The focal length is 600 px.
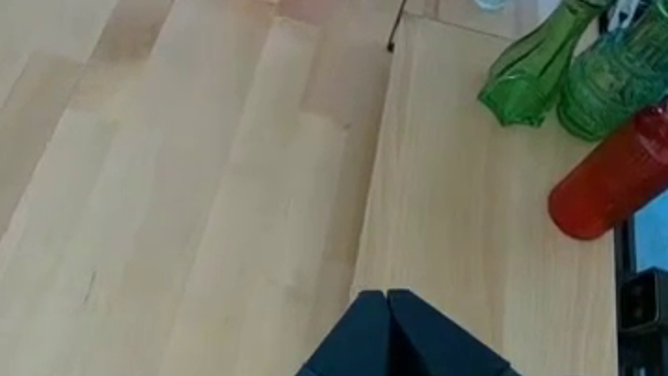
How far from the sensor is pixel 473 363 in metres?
0.075

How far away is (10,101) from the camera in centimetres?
49.1

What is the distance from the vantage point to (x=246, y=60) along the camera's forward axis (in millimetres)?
551

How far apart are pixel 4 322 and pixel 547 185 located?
420 millimetres

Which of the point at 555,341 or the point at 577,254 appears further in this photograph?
the point at 577,254

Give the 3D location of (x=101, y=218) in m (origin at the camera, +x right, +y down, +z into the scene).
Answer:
(-0.179, 0.024, 0.459)

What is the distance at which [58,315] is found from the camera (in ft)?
1.378

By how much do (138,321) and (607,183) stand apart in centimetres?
34.5

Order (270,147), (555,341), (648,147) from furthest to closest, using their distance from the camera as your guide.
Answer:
(270,147), (555,341), (648,147)

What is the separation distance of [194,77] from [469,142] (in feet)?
0.802

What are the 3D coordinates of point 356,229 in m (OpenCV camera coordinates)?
(0.018, 0.034, 0.491)

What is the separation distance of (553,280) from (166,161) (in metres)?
0.316

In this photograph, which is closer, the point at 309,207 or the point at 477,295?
the point at 477,295

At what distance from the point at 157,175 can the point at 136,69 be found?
0.107 m

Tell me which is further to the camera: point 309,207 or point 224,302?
point 309,207

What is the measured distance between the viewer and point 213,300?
444 millimetres

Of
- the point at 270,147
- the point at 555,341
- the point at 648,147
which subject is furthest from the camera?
the point at 270,147

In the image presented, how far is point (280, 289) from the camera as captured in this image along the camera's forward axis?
457 millimetres

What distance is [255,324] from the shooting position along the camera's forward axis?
0.442 meters

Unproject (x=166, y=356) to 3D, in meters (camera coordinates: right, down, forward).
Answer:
(-0.119, 0.119, 0.420)

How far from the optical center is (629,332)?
0.457m

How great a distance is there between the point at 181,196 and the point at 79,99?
4.92 inches

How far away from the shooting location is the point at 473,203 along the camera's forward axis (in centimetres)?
46.7
